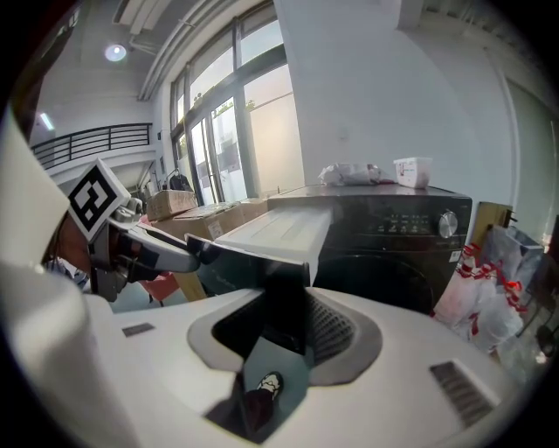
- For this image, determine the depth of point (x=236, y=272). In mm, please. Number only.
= 117
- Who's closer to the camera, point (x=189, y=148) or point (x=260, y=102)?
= point (x=260, y=102)
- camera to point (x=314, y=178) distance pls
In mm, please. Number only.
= 1155
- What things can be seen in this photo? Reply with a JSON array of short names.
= ["black front-loading appliance", "white container", "crumpled plastic packet", "cardboard boxes", "plastic bags", "tall windows", "black railing", "black and white square marker", "ceiling lights", "shoe"]
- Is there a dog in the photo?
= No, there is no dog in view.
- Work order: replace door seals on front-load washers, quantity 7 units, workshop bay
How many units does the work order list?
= 7 units
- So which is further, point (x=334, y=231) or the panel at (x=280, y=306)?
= point (x=334, y=231)
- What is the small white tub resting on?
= On top of the black appliance.
